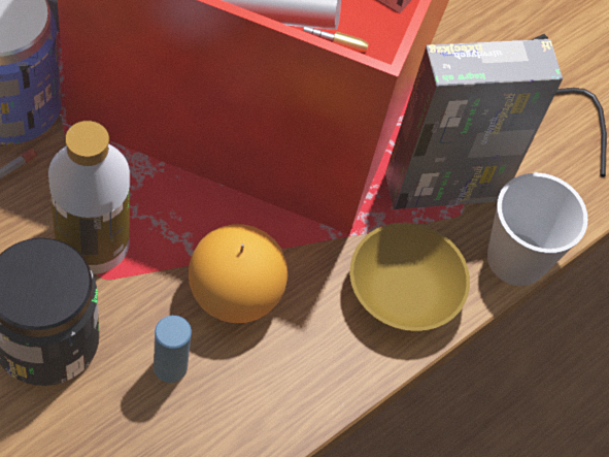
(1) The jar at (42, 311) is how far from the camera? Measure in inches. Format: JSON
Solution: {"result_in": 34.3}
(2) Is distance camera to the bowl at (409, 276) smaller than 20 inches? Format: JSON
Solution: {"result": false}
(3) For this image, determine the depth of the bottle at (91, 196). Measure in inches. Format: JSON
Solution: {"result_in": 35.6}
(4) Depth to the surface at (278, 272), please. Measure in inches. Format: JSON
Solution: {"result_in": 37.5}
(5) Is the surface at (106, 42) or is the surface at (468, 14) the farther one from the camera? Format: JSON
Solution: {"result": "surface at (468, 14)"}
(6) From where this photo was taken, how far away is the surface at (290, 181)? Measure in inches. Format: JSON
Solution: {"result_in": 39.8}
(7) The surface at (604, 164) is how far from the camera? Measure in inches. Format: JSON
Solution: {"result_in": 43.6}
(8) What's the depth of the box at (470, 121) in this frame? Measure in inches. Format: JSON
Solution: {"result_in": 37.8}
